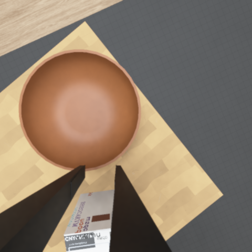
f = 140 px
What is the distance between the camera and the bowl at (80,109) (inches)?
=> 8
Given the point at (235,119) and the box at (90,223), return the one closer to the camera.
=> box at (90,223)
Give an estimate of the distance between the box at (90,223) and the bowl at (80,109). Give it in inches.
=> 5
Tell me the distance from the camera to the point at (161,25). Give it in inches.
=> 8
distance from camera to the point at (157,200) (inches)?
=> 9
